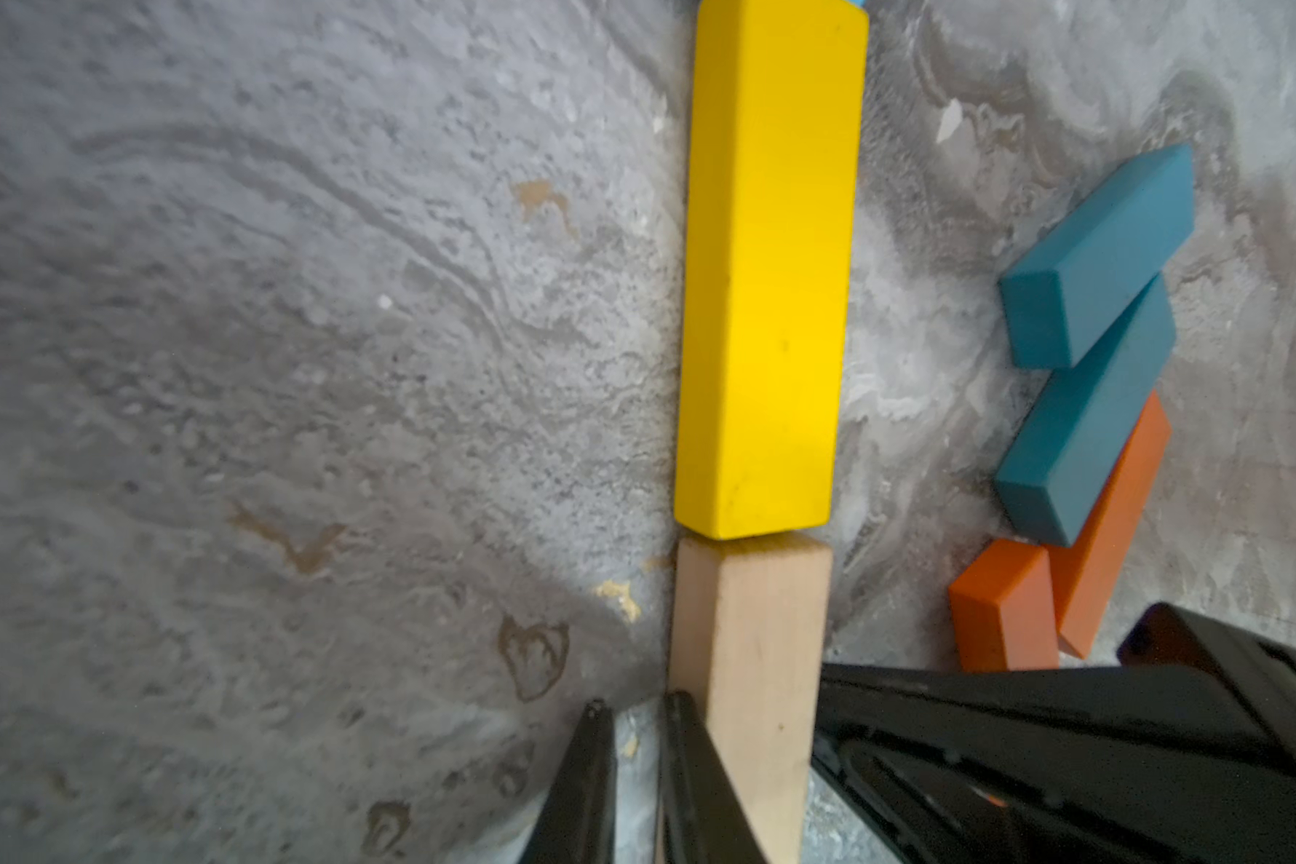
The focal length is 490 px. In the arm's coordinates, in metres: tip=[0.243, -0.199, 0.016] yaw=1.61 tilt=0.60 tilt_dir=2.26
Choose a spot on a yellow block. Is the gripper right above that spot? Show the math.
Yellow block: pixel (779, 43)
Spot straight below the gripper: (631, 703)
Offset right in the picture ≈ 0.019 m
Offset up in the picture ≈ 0.111 m
Picture right, in the arm's axes = (cos(yaw), sin(yaw)) = (cos(1.61), sin(1.61)) = (-0.039, 0.999)
Picture up, in the arm's axes = (-sin(yaw), cos(yaw)) = (-0.999, -0.039)
Move = offset right × picture right + offset up × picture up = 0.019 × (-0.039, 0.999) + 0.111 × (-0.999, -0.039) = (-0.112, 0.015) m
Target = tip + move = (0.243, -0.199) + (-0.112, 0.015) = (0.131, -0.184) m
Distance to move = √((-0.112)² + 0.015²) = 0.113 m
Lined up (within 0.02 m)? 0.113 ≥ 0.02, so no
